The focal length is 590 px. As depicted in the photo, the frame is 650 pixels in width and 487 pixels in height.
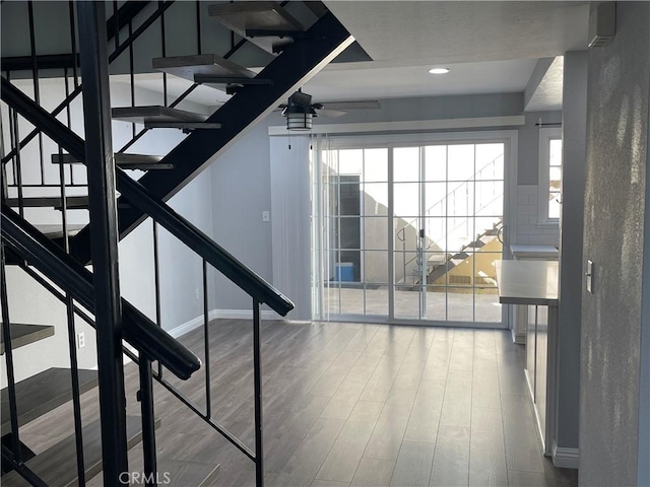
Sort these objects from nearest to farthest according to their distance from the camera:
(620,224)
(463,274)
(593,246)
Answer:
(620,224) < (593,246) < (463,274)

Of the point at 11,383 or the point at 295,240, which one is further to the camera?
the point at 295,240

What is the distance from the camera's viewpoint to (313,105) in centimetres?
404

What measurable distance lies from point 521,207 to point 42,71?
4599 mm

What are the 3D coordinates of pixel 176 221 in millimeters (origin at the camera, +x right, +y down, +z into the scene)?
(-474, -70, 1874)

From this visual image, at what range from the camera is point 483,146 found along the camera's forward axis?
20.3ft

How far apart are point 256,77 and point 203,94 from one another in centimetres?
338

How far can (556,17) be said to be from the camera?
230 centimetres

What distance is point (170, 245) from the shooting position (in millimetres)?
5945

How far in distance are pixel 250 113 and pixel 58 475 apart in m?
1.82

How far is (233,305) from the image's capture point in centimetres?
702

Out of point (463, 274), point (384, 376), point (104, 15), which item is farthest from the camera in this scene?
point (463, 274)

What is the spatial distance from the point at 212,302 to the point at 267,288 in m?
5.31

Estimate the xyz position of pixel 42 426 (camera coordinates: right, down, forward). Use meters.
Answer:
(-1.82, 1.18, 3.79)

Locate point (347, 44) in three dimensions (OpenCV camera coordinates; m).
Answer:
(0.11, -0.93, 2.75)

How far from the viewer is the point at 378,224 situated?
6582mm

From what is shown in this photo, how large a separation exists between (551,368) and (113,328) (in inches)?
107

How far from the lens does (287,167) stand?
21.5ft

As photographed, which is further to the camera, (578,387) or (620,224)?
(578,387)

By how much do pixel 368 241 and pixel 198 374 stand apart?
8.55 feet

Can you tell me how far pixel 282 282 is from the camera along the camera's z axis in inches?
263

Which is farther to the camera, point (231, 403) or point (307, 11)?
point (231, 403)

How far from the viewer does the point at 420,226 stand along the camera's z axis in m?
6.43
